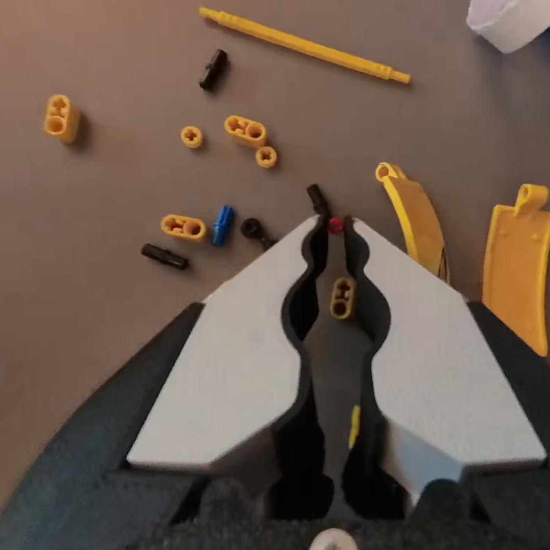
The z-distance from the camera to pixel [433, 126] is 16.3 centimetres.
From where the picture was taken, the blue pin @ [222, 224] is about 16.0 centimetres away.
Measured from the camera, the yellow axle @ [303, 43] is 16.5 centimetres away.
